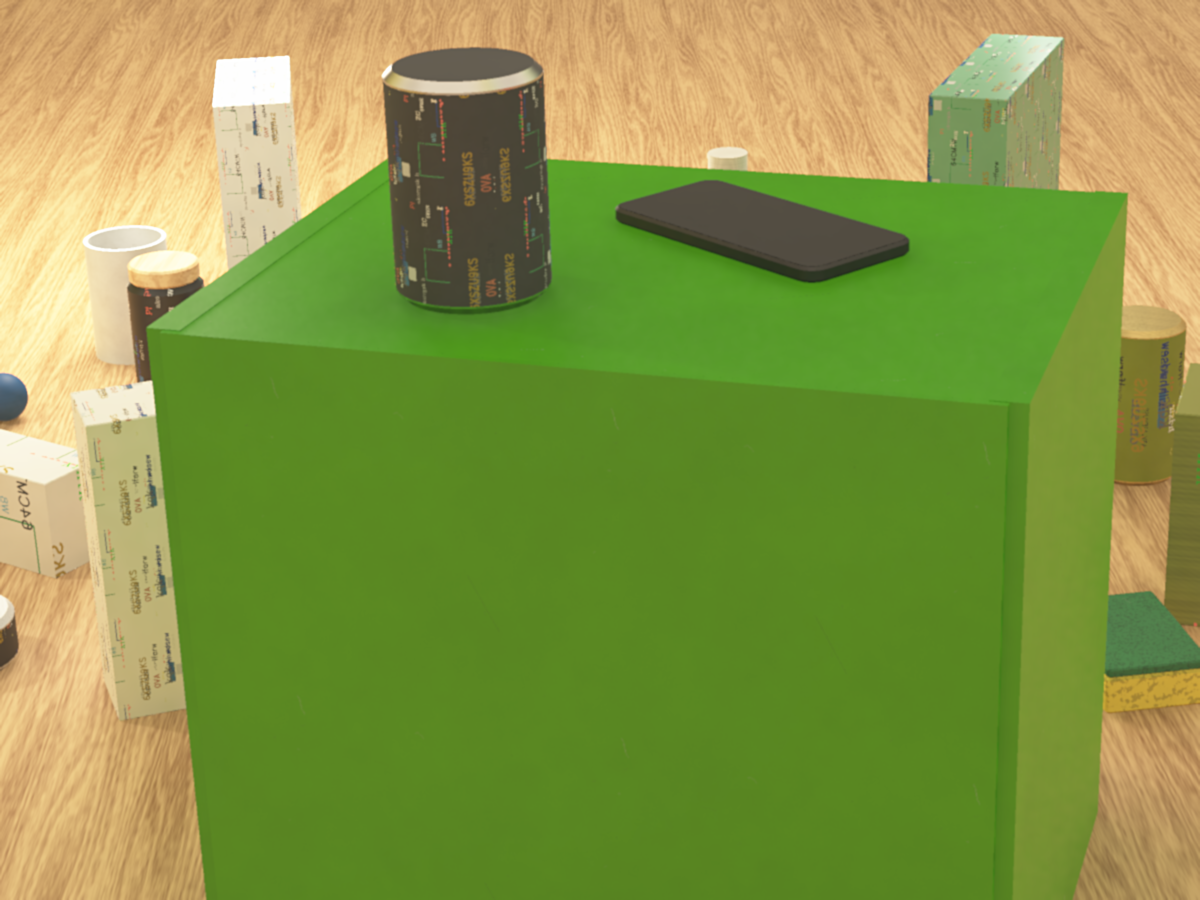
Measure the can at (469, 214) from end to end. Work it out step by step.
Real size: about 12.5 cm
Edge pixels: (461, 47), (475, 313)
Size in the image = sqrt((475 - 461)^2 + (313 - 47)^2) = 266 px
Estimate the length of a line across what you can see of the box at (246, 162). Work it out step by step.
Real size: about 6.6 cm
Edge pixels: (218, 165), (296, 159)
Size in the image = sqrt((296 - 218)^2 + (165 - 159)^2) = 78 px
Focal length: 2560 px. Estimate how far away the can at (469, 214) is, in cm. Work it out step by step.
Depth = focal length * real size / size in the image = 2560 * 12.5 / 266 = 120.3 cm
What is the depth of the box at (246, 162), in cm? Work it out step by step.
Depth = focal length * real size / size in the image = 2560 * 6.6 / 78 = 216.6 cm
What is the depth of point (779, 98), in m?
2.975
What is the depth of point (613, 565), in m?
1.147
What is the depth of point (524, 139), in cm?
116.4
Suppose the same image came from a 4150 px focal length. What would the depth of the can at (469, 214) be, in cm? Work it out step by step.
Depth = focal length * real size / size in the image = 4150 * 12.5 / 266 = 195.0 cm
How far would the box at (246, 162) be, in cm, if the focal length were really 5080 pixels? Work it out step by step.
Depth = focal length * real size / size in the image = 5080 * 6.6 / 78 = 429.8 cm
